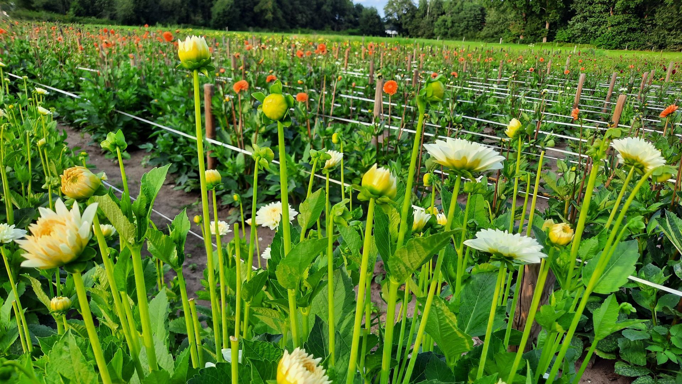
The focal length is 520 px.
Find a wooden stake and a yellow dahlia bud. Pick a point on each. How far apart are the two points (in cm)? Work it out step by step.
Wooden stake: pixel (209, 123), depth ≈ 310.4 cm
Yellow dahlia bud: pixel (79, 182), depth ≈ 63.2 cm
Difference across the image ≈ 60.7 cm
Depth difference = 310.4 - 63.2 = 247.2 cm
Distance = √(difference across the image² + depth difference²) = √(60.7² + 247.2²) = 254.5 cm
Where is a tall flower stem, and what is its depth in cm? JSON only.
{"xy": [206, 215], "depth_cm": 70.1}
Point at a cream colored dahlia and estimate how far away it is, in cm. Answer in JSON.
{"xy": [507, 246], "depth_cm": 64.1}
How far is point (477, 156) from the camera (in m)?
0.605
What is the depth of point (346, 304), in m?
0.814
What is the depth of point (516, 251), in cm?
63.6
